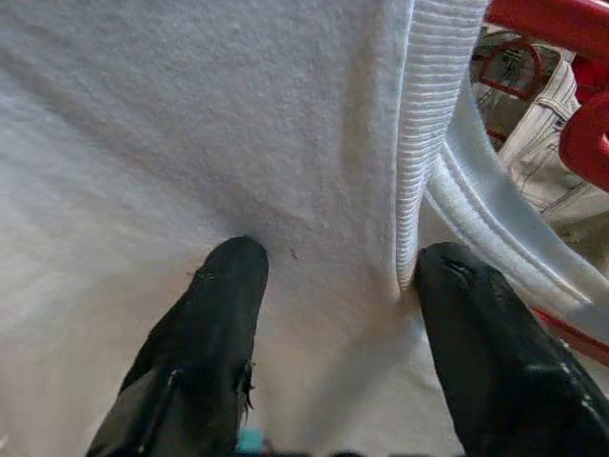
The spot at (x=300, y=30) or the spot at (x=309, y=223): which one is nearer the camera?
1) the spot at (x=309, y=223) 2) the spot at (x=300, y=30)
2) the spot at (x=300, y=30)
Could you estimate how far the spot at (x=416, y=232) is from the camera?
1) 0.171 meters 2) 0.090 meters 3) 0.047 meters 4) 0.025 meters
2) 0.090 meters
Say which is more distant from the camera: the spot at (x=372, y=41) or the spot at (x=185, y=215).
1) the spot at (x=185, y=215) 2) the spot at (x=372, y=41)
1) the spot at (x=185, y=215)
How far back from the lens is the spot at (x=331, y=306)?
1) 0.210 meters 2) 0.110 meters 3) 0.058 meters
2) 0.110 meters
Along the viewing direction, how far away is the spot at (x=324, y=226)?
1) 0.063 meters 2) 0.038 meters 3) 0.104 meters
3) 0.104 meters
